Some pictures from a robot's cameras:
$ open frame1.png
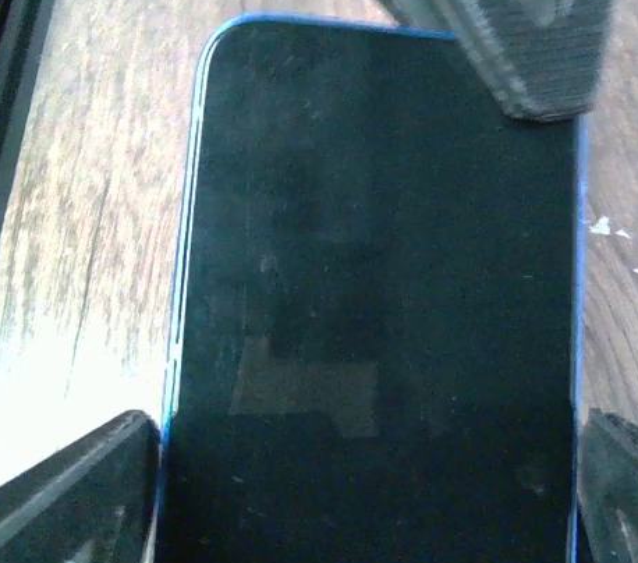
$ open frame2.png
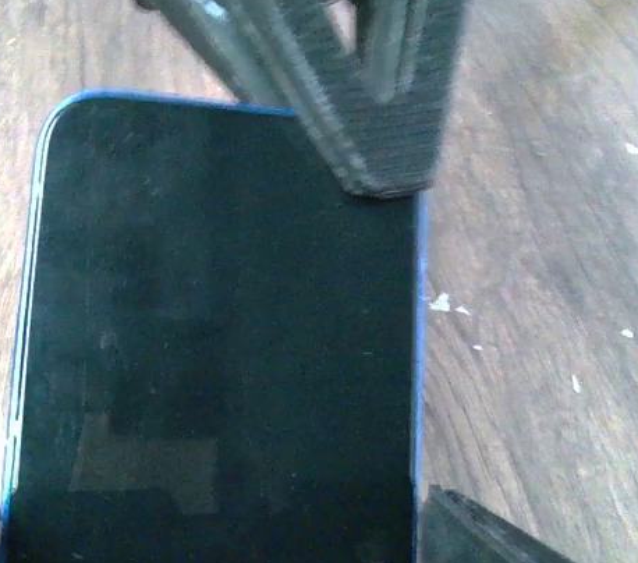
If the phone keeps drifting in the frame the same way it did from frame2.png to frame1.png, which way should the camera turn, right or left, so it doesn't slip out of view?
right
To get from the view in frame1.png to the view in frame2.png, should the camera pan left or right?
right
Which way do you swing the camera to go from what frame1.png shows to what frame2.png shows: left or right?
right
